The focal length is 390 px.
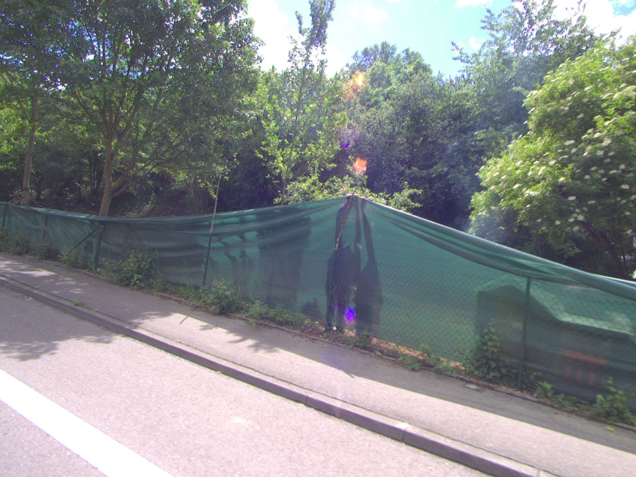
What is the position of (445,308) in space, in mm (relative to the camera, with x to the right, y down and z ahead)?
(1685, 887, 5059)

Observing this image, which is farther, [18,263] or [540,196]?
[18,263]

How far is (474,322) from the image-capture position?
4.79 metres

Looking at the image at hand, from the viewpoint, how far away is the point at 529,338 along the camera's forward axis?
4399 mm

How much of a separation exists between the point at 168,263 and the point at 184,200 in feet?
84.3

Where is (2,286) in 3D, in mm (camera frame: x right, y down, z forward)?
(-5960, 876, 7749)

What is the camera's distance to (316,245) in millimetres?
6341

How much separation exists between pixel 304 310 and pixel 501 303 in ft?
9.87

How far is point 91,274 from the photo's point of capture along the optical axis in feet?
31.9

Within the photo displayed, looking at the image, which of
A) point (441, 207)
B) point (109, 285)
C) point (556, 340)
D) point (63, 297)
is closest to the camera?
point (556, 340)

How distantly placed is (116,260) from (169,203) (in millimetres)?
24508

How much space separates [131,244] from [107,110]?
2.85m

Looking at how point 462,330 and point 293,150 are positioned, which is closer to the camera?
point 462,330

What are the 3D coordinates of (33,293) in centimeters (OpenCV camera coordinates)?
(-497, 94, 714)

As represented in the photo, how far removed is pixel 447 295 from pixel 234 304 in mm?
3623

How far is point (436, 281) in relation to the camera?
16.9 ft

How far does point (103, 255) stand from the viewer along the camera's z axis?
965 cm

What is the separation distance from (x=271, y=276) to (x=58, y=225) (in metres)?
7.41

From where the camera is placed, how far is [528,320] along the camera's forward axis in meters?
4.36

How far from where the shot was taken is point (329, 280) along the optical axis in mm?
6045

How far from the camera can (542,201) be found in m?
7.79

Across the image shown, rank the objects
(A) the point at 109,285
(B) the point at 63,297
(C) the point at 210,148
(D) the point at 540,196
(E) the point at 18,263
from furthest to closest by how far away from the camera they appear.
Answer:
1. (E) the point at 18,263
2. (C) the point at 210,148
3. (A) the point at 109,285
4. (D) the point at 540,196
5. (B) the point at 63,297

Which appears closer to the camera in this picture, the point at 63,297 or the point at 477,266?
the point at 477,266
